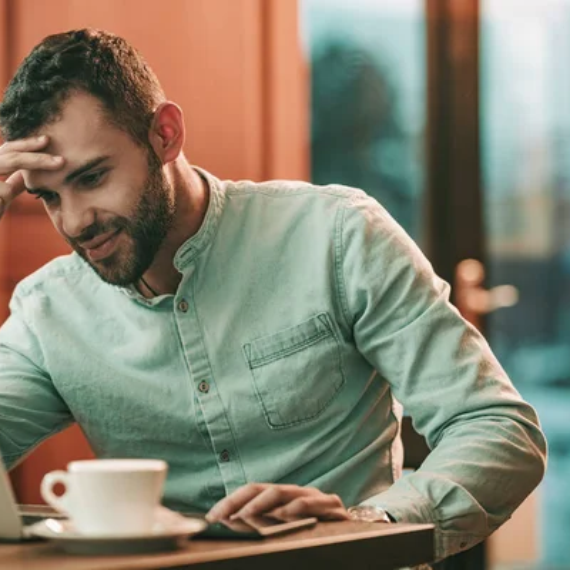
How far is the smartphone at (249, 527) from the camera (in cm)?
176.1
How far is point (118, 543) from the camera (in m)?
1.68
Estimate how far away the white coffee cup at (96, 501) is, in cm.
168.1
